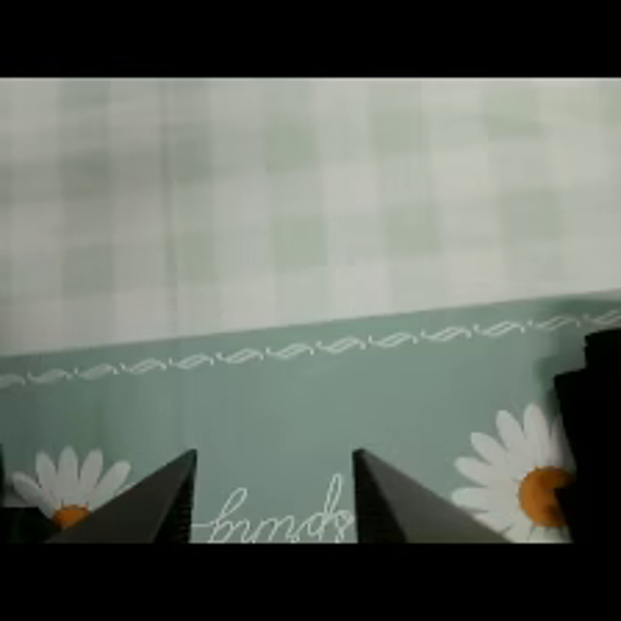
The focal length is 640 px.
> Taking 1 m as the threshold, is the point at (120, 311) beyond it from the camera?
No
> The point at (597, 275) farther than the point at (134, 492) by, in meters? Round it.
By about 0.27 m.
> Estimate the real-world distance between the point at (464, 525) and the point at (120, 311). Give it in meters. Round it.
0.38 m or so.
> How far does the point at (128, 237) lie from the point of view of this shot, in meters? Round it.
The camera is 0.49 m from the point at (128, 237).
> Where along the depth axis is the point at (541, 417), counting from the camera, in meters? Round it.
0.41 m, roughly.
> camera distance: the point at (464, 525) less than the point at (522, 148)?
Yes
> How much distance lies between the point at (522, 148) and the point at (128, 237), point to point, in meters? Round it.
Somewhere around 0.29 m.
